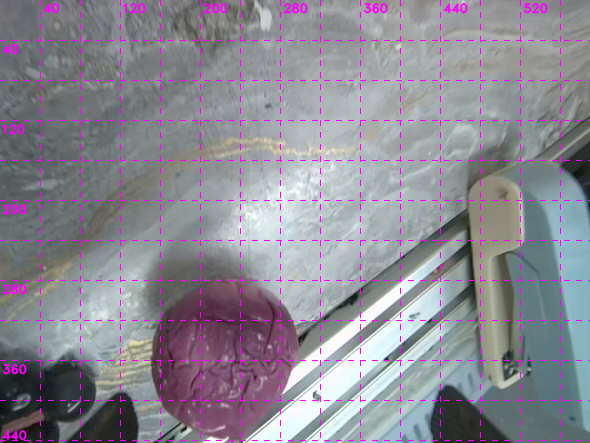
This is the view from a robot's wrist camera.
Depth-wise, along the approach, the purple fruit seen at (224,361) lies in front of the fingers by 2.9 cm.
